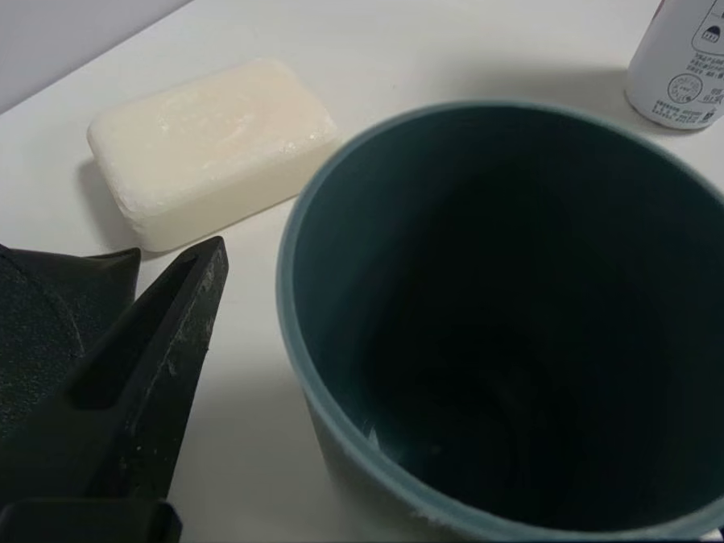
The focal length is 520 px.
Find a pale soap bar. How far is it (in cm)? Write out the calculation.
Pixel: (213, 147)
Opposite edges: (112, 191), (322, 105)
Size in the image = √((322 − 112)² + (191 − 105)²) = 227 px
Physical size ≈ 8.7 cm
Depth = focal length × physical size ÷ size in the image = 520 × 8.7 ÷ 227 = 19.9 cm
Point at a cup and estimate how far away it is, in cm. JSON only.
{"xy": [546, 342], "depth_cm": 12.4}
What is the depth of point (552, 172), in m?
0.094
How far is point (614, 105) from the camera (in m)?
0.257
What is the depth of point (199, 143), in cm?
19.9
